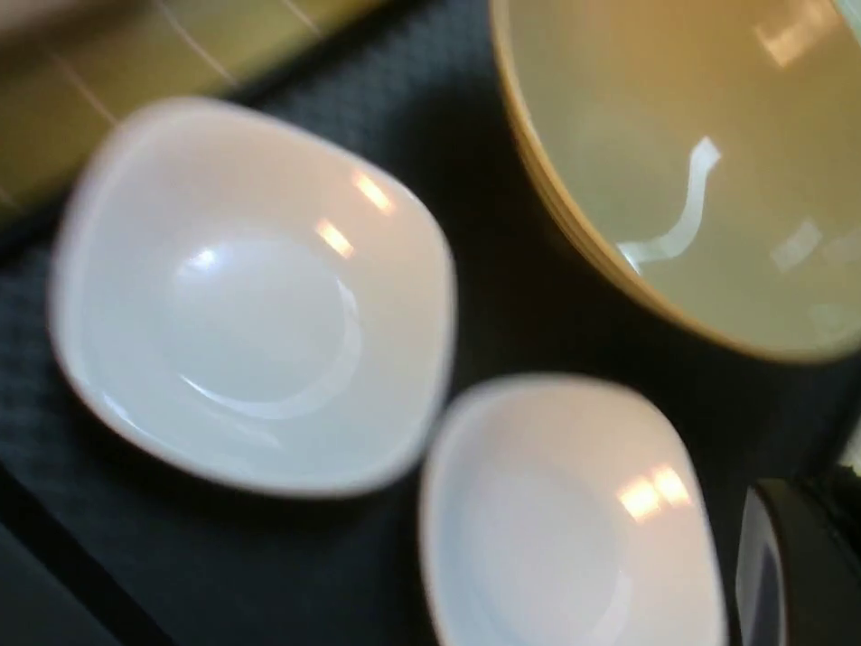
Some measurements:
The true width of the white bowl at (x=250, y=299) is 13.5cm.
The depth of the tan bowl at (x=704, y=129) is 44.4cm.
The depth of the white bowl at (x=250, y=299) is 30.5cm.
